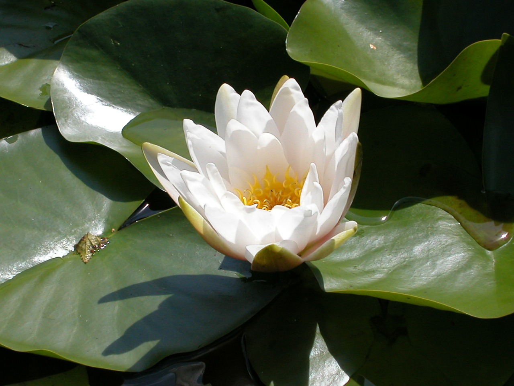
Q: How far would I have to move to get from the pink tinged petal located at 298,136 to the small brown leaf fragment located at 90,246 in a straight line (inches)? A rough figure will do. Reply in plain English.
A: Approximately 6 in.
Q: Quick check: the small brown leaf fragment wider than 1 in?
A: Nope
